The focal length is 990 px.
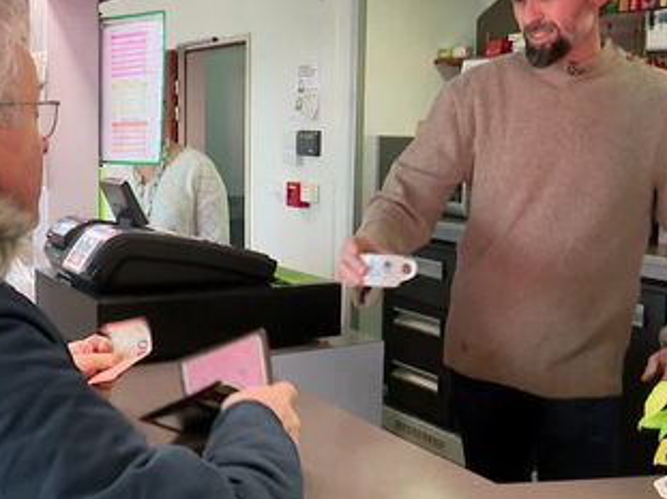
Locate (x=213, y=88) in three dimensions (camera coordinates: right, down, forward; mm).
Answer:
(-764, -1025, 6295)

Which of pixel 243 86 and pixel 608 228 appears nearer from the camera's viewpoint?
pixel 608 228

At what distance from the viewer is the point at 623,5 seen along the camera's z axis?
13.7ft

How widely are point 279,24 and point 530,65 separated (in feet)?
11.4

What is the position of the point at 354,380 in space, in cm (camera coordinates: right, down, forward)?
(5, 31, 232)

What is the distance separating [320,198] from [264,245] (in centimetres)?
79

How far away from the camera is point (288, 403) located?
3.77 feet

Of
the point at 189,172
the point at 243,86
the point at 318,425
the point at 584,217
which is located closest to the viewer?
the point at 318,425

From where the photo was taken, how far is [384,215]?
76.1 inches

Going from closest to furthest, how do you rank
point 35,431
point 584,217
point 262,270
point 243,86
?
point 35,431
point 584,217
point 262,270
point 243,86

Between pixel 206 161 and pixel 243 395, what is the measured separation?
295 cm

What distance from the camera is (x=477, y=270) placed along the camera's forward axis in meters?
1.89

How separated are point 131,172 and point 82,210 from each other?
1607 mm

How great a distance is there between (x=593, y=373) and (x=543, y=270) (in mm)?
209

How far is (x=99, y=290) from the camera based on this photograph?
2.02 m

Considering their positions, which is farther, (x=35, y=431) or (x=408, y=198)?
(x=408, y=198)

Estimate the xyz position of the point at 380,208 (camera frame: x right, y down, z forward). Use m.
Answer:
(0.09, -0.08, 1.94)

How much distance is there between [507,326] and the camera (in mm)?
1847

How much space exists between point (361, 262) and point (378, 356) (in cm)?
75

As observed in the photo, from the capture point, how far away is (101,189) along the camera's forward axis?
310cm

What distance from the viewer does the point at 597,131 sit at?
1.79m

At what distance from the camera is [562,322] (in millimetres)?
1805
